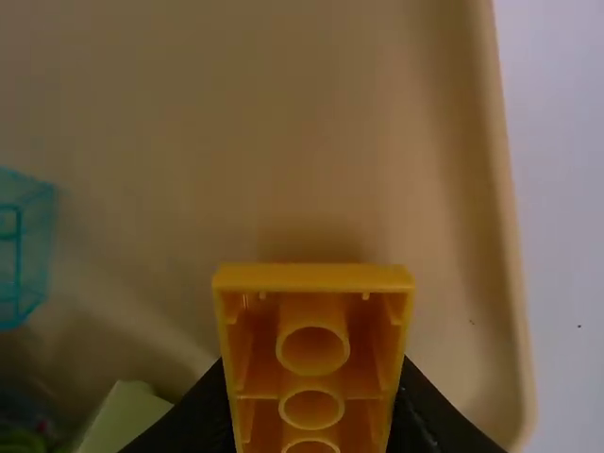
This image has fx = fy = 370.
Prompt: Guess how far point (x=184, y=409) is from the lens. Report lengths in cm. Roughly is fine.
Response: 6 centimeters

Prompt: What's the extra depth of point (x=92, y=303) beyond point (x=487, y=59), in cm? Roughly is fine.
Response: 3 centimeters

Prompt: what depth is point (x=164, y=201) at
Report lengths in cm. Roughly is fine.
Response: 8 centimeters

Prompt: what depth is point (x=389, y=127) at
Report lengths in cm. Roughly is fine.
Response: 7 centimeters

